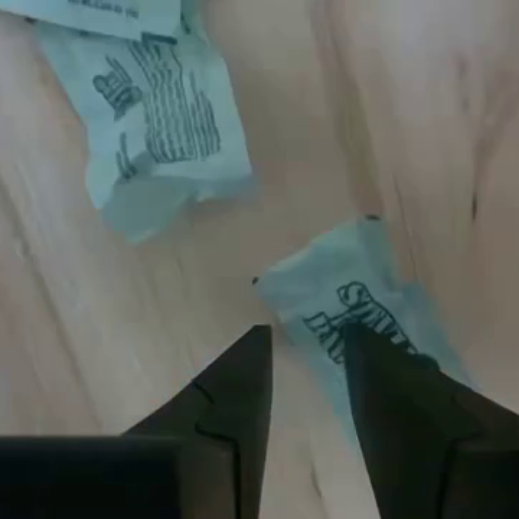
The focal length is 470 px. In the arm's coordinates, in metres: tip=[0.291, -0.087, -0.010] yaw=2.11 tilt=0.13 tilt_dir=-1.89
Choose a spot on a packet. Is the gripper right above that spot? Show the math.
Packet: at (339, 307)
Where the gripper would land: (309, 328)
Gap right in the image ≈ 0.007 m
Gap up in the image ≈ 0.006 m
Image right, in the arm's axes = (cos(yaw), sin(yaw)) = (cos(2.11), sin(2.11)) = (-0.513, 0.858)
Image up, in the arm's axes = (-sin(yaw), cos(yaw)) = (-0.858, -0.513)
Move = gap right × image right + gap up × image up = 0.007 × (-0.513, 0.858) + 0.006 × (-0.858, -0.513) = (-0.009, 0.003) m
Target = tip + move = (0.291, -0.087) + (-0.009, 0.003) = (0.282, -0.084) m
Distance to move = √((-0.009)² + 0.003²) = 0.009 m
Lined up (within 0.02 m)? 0.009 < 0.02, so yes
